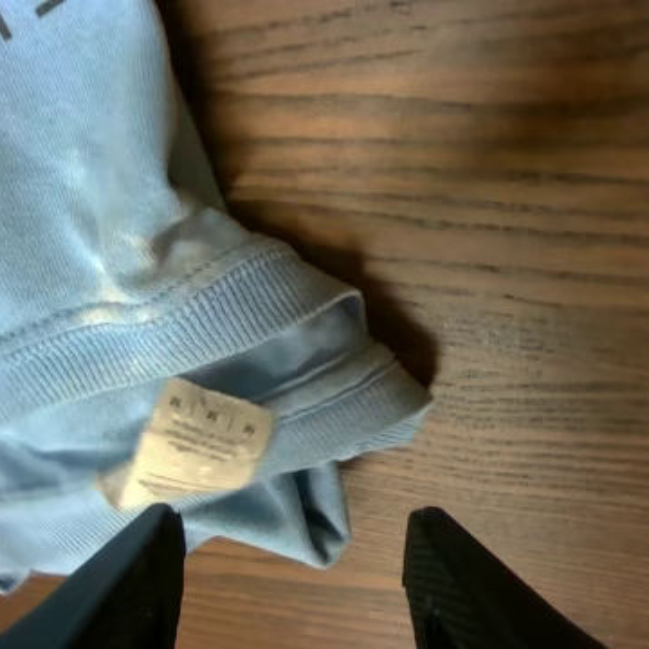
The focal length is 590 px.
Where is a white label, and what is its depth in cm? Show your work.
Pixel: (208, 431)
Endpoints: (146, 424), (235, 489)
Size in the image = √((235 - 146)² + (489 - 424)²) = 110 px
True size ≈ 3.0 cm
Depth = focal length · true size / size in the image = 590 · 3.0 / 110 = 16.1 cm
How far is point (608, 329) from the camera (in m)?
0.134
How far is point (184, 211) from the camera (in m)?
0.137
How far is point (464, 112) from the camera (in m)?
0.120
